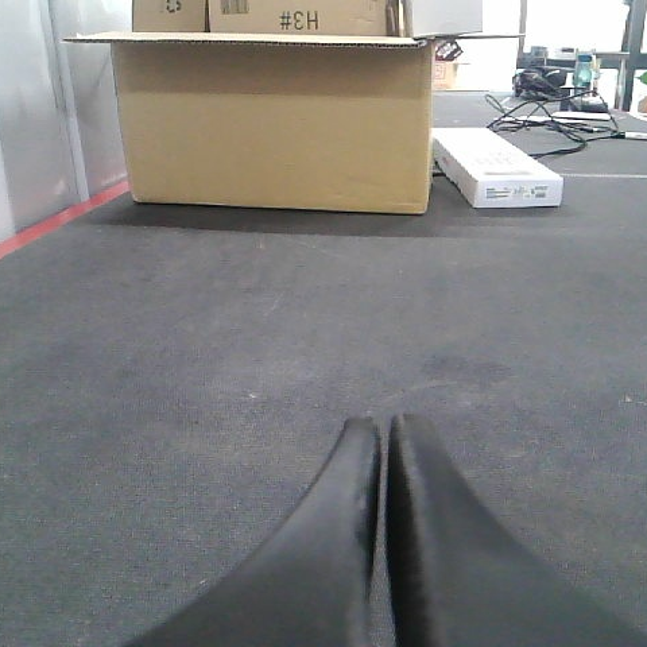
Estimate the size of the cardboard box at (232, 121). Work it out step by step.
True size ≈ 45.1 cm
Edges: (120, 120), (430, 125)
Apparent size = √((430 − 120)² + (125 − 120)²) = 310 px
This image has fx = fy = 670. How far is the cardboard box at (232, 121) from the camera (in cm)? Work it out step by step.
Depth = focal length × true size ÷ apparent size = 670 × 45.1 ÷ 310 = 97.5 cm
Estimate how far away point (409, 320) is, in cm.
63.1
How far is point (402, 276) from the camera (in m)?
0.742
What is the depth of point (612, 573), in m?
0.335
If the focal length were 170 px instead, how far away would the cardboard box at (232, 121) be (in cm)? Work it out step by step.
Depth = focal length × true size ÷ apparent size = 170 × 45.1 ÷ 310 = 24.7 cm
